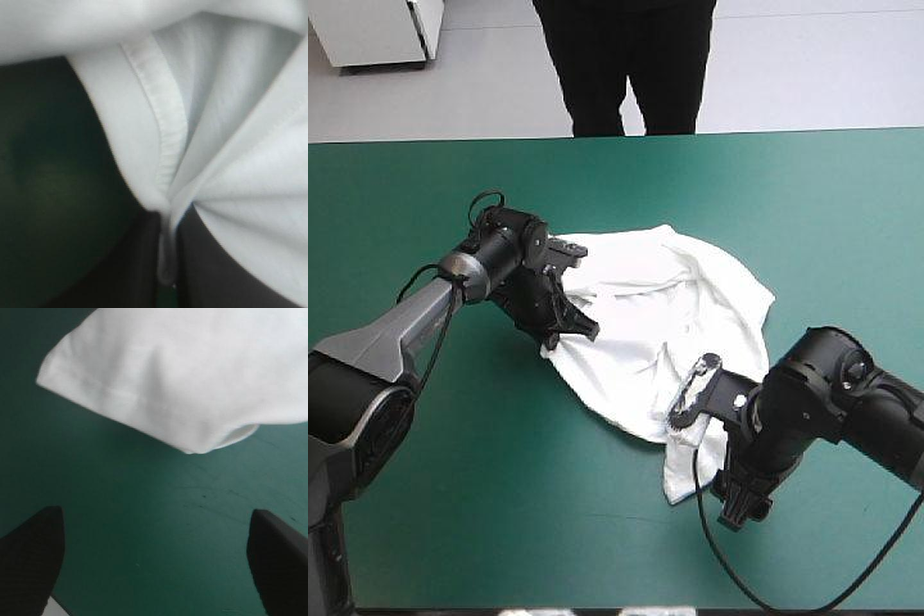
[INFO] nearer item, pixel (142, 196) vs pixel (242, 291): pixel (242, 291)
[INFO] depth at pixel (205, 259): 8 centimeters
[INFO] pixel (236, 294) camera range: 6 centimeters
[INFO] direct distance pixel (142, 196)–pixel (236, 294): 5 centimeters
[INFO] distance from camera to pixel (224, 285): 7 centimeters
